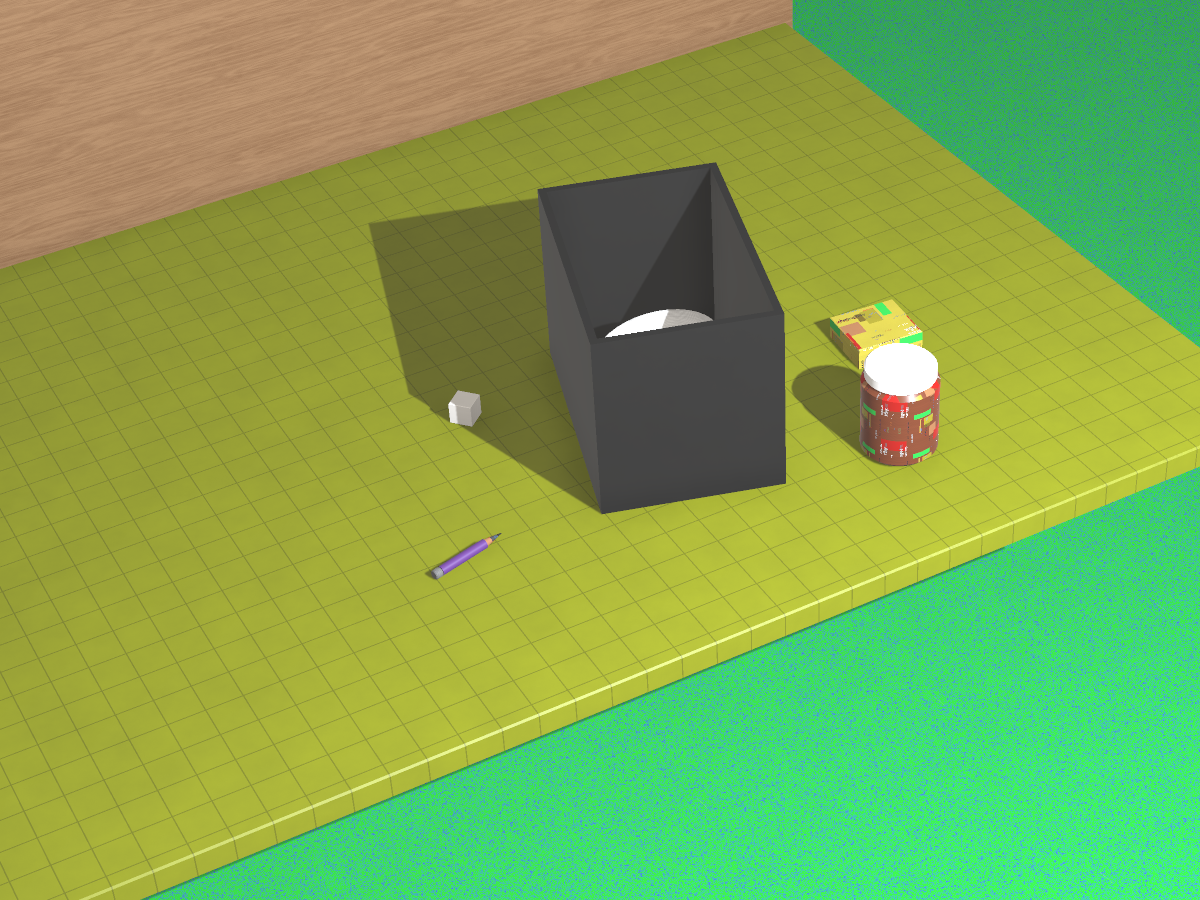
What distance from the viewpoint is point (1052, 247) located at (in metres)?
3.05

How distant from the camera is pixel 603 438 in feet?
8.67

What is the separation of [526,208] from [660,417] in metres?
0.62

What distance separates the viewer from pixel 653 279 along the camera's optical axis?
289.4 centimetres

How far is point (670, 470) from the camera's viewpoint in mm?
2686

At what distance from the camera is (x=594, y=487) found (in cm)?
272.7

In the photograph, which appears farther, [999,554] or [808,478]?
[999,554]

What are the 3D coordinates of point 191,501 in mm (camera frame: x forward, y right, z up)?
(2756, -438, -55)

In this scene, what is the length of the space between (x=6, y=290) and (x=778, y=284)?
0.93 m

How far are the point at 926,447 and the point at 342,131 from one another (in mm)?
949

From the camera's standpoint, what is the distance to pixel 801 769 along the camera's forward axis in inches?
136.90

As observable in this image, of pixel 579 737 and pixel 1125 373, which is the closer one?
pixel 1125 373

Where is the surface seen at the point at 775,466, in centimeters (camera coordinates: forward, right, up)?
(271.1, 18.5, -1.7)

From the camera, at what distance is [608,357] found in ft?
8.47

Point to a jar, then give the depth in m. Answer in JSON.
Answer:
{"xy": [899, 404], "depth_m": 2.683}

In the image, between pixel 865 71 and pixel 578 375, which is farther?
pixel 865 71

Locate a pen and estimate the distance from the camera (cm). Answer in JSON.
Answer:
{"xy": [462, 557], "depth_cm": 264.6}

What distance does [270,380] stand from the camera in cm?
292.2

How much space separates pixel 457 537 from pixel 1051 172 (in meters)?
2.24
